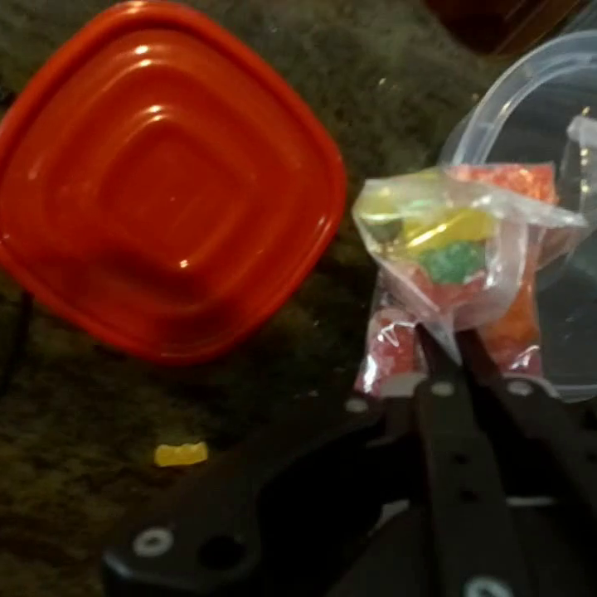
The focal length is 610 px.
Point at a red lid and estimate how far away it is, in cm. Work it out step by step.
Location: (151, 191)
Edges: (29, 83), (291, 291)
Apparent size = √((291 - 29)² + (291 - 83)²) = 335 px
True size ≈ 15.5 cm
Distance = focal length × true size / apparent size = 610 × 15.5 / 335 = 28.2 cm
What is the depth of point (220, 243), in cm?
31.6
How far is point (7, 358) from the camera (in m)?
0.319
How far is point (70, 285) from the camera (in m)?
0.301
